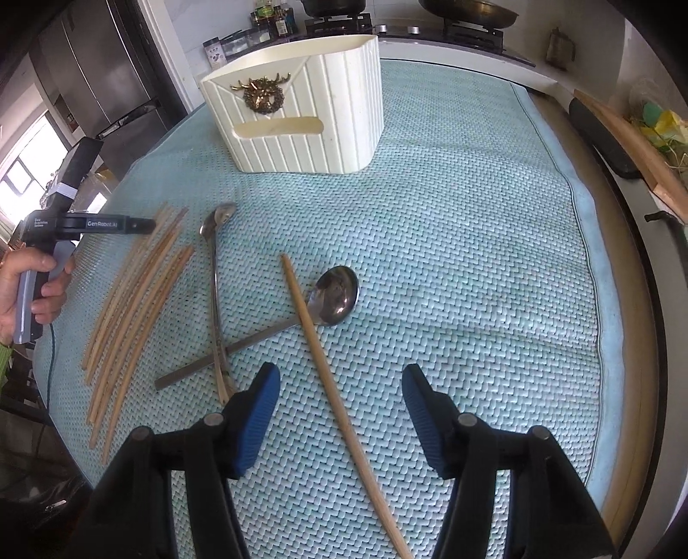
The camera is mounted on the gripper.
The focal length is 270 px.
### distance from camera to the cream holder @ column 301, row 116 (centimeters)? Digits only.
18.6

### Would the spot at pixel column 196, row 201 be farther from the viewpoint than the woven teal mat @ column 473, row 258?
yep

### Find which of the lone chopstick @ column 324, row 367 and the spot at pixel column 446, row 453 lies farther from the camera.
lone chopstick @ column 324, row 367

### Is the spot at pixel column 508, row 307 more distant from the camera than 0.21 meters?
nope

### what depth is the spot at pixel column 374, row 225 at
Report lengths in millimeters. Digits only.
207

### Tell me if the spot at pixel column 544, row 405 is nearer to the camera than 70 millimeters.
nope

